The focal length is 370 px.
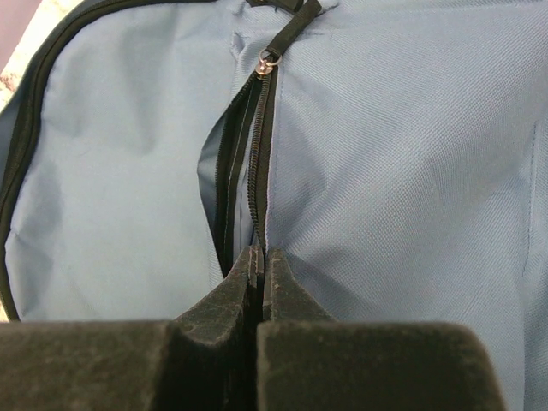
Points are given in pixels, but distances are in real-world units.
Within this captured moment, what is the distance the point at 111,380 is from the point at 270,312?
0.06 metres

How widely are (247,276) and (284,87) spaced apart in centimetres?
13.3

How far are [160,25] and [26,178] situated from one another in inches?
6.17

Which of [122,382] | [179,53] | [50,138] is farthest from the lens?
[50,138]

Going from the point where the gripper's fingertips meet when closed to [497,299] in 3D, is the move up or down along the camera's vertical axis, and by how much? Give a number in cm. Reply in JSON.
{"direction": "down", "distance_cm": 2.6}

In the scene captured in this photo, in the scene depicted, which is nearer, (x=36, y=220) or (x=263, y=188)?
(x=263, y=188)

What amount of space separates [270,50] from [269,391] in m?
0.21

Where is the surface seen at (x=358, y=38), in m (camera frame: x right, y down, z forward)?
(0.047, -0.092, 0.204)

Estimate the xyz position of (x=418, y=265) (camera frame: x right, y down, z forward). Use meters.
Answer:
(0.071, 0.029, 0.180)

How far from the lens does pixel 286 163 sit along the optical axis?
0.19 meters

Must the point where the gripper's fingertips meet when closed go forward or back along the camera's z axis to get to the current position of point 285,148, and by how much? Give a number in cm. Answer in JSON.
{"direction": "forward", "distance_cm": 4.4}

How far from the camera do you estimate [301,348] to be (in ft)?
0.10

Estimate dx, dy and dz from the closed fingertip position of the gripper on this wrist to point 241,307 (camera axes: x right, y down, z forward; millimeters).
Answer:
(-5, 4, -62)

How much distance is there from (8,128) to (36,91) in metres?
0.04

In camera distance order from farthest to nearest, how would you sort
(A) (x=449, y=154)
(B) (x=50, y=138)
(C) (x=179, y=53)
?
(B) (x=50, y=138)
(C) (x=179, y=53)
(A) (x=449, y=154)

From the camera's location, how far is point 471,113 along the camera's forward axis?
172 mm

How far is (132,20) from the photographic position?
0.27 metres

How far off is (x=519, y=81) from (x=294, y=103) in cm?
11.0

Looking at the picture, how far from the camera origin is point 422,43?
18.9cm

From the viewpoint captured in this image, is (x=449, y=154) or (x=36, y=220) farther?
(x=36, y=220)

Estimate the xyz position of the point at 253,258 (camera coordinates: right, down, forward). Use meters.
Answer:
(-0.007, 0.018, 0.127)

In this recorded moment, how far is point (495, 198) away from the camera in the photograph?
7.19 inches

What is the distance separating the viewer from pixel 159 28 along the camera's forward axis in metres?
0.27

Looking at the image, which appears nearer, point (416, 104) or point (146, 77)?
point (416, 104)

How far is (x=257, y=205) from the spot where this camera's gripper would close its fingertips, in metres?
0.04

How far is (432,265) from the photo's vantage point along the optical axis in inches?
7.09

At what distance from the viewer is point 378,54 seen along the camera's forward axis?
196mm
